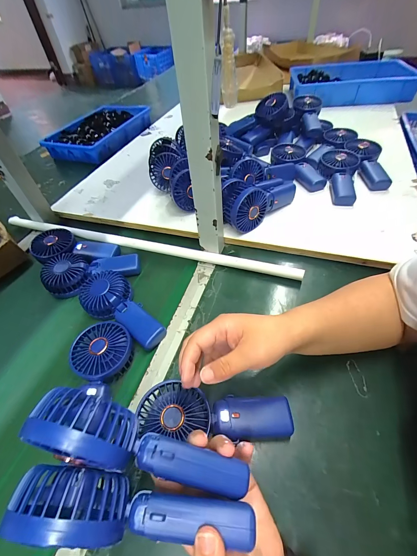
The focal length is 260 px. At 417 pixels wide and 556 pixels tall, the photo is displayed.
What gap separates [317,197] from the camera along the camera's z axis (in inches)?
23.82

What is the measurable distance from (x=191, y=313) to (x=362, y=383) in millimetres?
270

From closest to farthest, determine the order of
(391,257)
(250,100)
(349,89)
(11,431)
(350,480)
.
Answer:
(350,480) → (11,431) → (391,257) → (349,89) → (250,100)

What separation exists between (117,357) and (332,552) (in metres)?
0.32

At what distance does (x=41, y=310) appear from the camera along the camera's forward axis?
48.4cm

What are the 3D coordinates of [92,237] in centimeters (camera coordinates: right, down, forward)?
(-25.7, -8.9, 57.3)

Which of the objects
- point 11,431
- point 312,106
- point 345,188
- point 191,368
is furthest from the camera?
point 312,106

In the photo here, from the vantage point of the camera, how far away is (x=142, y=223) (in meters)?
0.58

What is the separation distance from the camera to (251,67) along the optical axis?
52.94 inches

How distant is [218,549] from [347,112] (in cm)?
119.7

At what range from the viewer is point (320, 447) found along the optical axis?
30.8 cm

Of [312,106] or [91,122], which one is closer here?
[312,106]

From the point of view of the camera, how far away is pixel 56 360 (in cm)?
41.7

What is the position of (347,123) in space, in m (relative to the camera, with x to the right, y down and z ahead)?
(0.486, -0.539, 0.906)

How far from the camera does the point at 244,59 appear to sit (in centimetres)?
132.2

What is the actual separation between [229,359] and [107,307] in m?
0.27

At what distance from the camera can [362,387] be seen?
351 millimetres

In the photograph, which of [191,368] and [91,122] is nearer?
[191,368]

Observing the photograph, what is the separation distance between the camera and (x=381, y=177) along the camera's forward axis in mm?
578

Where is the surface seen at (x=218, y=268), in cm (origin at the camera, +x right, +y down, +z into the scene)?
(1.9, -1.8, 49.9)

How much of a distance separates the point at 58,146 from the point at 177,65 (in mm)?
635

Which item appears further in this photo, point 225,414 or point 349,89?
point 349,89

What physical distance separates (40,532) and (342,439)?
31.0cm
